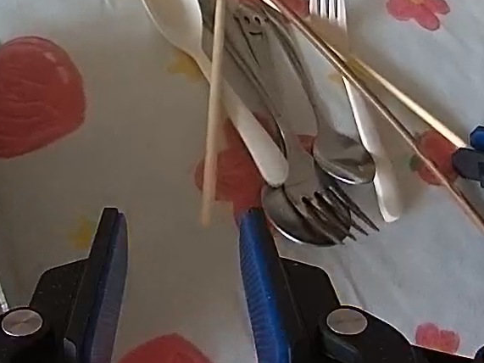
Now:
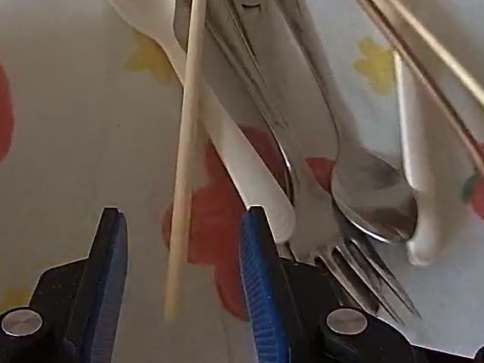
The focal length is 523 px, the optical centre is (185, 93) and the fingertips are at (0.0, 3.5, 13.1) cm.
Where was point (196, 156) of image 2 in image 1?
[219, 130]
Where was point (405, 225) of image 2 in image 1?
[361, 168]
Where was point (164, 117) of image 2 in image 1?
[196, 104]
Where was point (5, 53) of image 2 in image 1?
[77, 58]
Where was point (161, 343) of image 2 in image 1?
[194, 247]
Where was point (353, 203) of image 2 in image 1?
[328, 158]
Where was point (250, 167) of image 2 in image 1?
[258, 137]
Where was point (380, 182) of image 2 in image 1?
[345, 145]
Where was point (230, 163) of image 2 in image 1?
[244, 134]
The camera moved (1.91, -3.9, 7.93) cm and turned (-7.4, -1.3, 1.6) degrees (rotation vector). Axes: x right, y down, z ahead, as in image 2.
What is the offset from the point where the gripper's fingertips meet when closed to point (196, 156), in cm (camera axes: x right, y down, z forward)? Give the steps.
Same point in image 1: (219, 130)
Lens distortion: small
Corrected for the turn = (219, 130) rotated by (7.4, 1.3, -1.6) degrees = (231, 61)
Parallax in y = 61 − 156 = -95 px
Pixels from centre = 61 − 93 = -32 px
Depth = (focal length × move down − pixels from centre × move ahead) ÷ parallax = (523 × (-3.9) − (-32) × 7.93) ÷ (-95) = (-2039.7 − (-253.76)) ÷ (-95) = -1785.94 ÷ (-95) = 18.8 cm
Right of the camera = (x − centre x) × depth ÷ focal length = (196 − 185) × 18.8 ÷ 523 = 0.4 cm
Down from the camera = (y − centre y) × depth ÷ focal length = (156 − 93) × 18.8 ÷ 523 = 2.3 cm
Offset = (right, down, depth) − fingertips = (0.4, 2.3, 18.8) − (0.0, 3.5, 13.1) = (0.4, -1.2, 5.7) cm
Between the fingers? no
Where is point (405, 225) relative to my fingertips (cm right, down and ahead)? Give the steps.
Same point in image 1: (361, 168)
Lens distortion: noticeable, but triangulation still works here
Corrected for the turn = (361, 168) rotated by (7.4, 1.3, -1.6) degrees = (374, 95)
Parallax in y = 95 − 225 = -130 px
Pixels from centre = 95 − 93 = 2 px
Depth = (focal length × move down − pixels from centre × move ahead) ÷ parallax = (523 × (-3.9) − 2 × 7.93) ÷ (-130) = (-2039.7 − 15.86) ÷ (-130) = -2055.56 ÷ (-130) = 15.8 cm
Right of the camera ≈ 7.3 cm
Down from the camera ≈ 4.3 cm
Offset = (right, down, depth) − fingertips = (7.3, 4.3, 15.8) − (0.0, 3.5, 13.1) = (7.3, 0.8, 2.7) cm
Between the fingers? no
